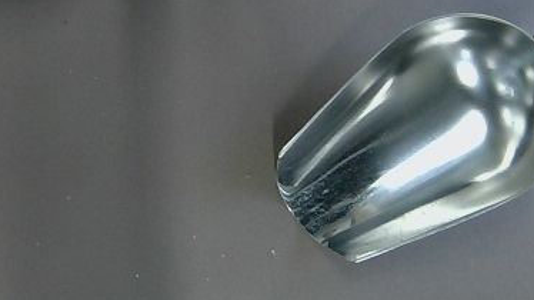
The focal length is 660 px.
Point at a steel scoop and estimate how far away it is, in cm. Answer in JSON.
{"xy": [450, 123], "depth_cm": 33.8}
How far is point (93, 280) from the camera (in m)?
0.361
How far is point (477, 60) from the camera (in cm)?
33.1
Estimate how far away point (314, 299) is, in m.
0.358
